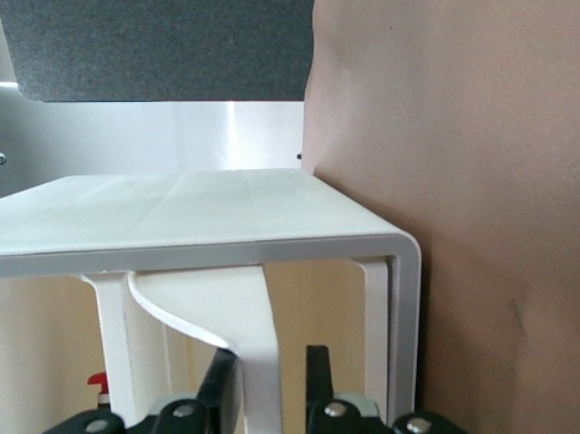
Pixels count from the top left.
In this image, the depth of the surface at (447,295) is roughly 226 mm.
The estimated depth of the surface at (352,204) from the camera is 316 mm.
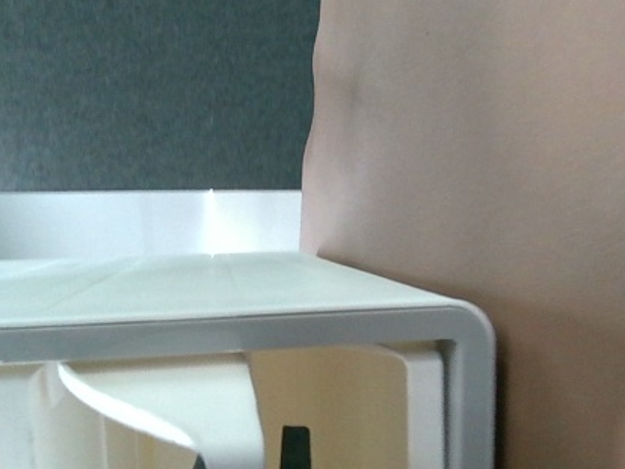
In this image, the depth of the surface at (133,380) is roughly 163 mm.
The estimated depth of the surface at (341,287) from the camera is 233 mm.
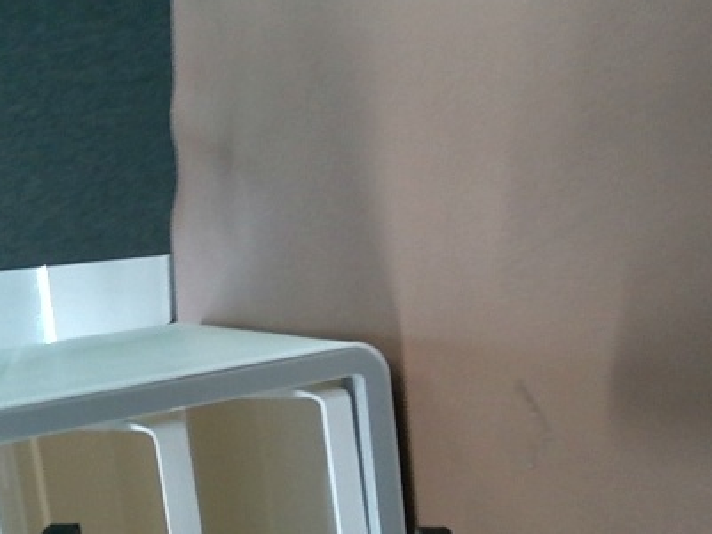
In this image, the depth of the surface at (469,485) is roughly 237 mm.
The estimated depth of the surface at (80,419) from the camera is 217 mm.
